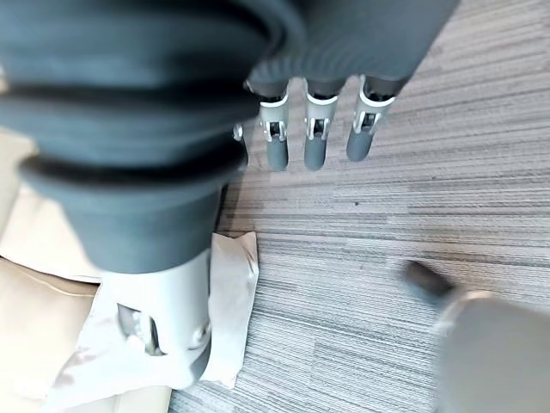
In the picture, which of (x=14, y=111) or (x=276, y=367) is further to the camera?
(x=276, y=367)

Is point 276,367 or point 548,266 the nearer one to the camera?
point 548,266

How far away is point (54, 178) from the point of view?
0.051 m

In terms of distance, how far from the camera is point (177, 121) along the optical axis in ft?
0.156

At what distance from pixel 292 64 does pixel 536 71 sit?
30.33 inches

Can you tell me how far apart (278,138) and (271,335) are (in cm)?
64.0

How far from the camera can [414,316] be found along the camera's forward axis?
55.6 cm

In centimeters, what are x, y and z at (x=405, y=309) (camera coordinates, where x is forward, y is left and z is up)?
(56.8, -29.8, -18.7)

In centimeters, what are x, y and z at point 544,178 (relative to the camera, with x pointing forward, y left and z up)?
(49.9, -52.5, 7.7)

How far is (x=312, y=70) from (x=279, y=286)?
0.684 meters

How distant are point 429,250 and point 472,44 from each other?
0.493 m

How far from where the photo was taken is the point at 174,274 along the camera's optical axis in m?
0.073

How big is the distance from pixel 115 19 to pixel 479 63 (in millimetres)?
829

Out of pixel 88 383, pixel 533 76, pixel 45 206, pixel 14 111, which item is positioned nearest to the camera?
pixel 14 111

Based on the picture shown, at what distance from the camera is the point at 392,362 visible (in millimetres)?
555

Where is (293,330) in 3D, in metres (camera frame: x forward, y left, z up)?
(0.674, -0.077, -0.276)

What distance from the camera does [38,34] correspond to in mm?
34

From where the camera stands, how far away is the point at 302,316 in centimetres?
67.2

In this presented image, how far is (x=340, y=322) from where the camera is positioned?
24.59 inches

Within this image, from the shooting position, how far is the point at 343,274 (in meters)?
0.650

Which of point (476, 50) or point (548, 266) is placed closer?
point (548, 266)

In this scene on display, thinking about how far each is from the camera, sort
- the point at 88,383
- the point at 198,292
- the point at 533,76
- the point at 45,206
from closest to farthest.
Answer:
the point at 198,292 → the point at 88,383 → the point at 533,76 → the point at 45,206

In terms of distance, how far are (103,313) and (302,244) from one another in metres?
0.468
